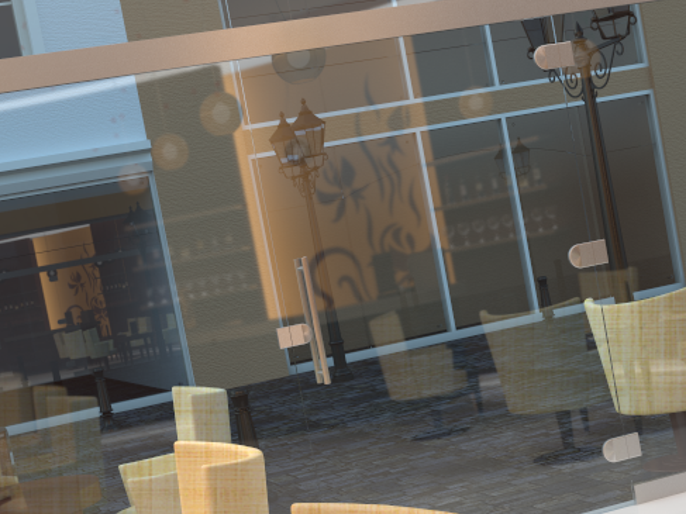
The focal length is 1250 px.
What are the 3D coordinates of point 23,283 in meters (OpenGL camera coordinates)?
(-1.41, -0.12, -5.44)

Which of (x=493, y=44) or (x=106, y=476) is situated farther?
(x=493, y=44)

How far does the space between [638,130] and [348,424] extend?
2142 millimetres

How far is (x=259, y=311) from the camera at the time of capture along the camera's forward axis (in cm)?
579

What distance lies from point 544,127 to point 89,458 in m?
2.75

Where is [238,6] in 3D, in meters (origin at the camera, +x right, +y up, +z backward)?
(-0.48, 1.15, -5.85)

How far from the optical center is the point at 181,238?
5.69 metres

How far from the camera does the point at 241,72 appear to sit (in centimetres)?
583

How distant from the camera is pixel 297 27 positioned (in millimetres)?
5924

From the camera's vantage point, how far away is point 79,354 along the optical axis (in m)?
5.50

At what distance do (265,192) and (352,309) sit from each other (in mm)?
690

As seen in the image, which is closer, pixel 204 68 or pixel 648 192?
pixel 204 68

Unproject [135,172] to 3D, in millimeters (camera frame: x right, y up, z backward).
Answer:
(-934, 379, -5638)

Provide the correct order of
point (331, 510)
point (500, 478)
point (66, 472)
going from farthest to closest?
point (500, 478), point (66, 472), point (331, 510)

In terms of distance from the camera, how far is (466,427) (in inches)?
240

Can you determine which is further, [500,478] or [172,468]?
[500,478]

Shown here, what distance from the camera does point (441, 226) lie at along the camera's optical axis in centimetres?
611

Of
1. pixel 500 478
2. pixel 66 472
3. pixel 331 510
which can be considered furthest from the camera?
pixel 500 478

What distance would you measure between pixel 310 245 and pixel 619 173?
1683 mm

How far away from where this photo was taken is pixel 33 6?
5539mm

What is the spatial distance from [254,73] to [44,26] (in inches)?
38.2

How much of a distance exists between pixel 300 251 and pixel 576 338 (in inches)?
59.3

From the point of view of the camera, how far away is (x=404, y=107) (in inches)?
240
